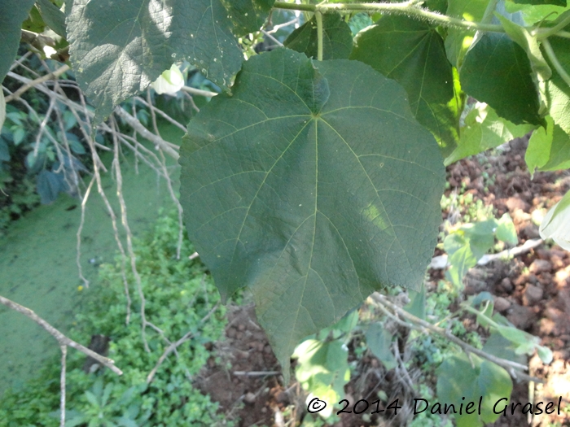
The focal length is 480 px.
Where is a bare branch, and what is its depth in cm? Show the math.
Pixel: (453, 339)
Opposite edges: (370, 295), (543, 381)
Apparent span = √((543 − 370)² + (381 − 295)²) = 193 px
True span ≈ 29.9 cm
Depth = focal length × true span / apparent span = 480 × 29.9 / 193 = 74.4 cm
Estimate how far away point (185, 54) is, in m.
0.317
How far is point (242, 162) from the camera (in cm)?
33.9
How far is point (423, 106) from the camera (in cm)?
39.7
